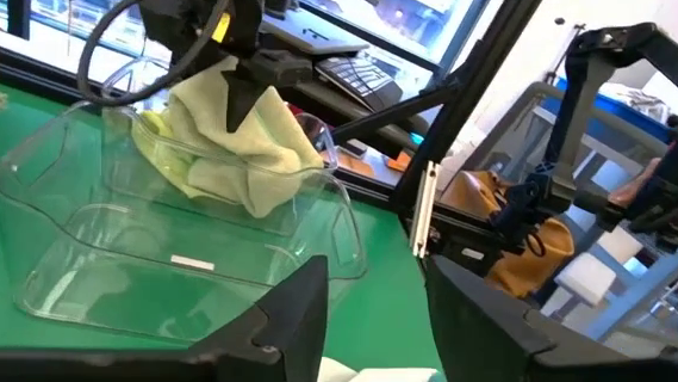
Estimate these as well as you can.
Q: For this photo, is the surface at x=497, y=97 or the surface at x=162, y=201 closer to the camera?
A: surface at x=162, y=201
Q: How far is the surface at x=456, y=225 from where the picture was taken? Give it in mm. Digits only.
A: 693
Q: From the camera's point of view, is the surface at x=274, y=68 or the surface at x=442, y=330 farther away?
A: surface at x=274, y=68
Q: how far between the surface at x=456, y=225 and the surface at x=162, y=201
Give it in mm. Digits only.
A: 490
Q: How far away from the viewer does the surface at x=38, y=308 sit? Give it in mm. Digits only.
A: 274
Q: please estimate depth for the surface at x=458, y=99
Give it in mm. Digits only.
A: 564
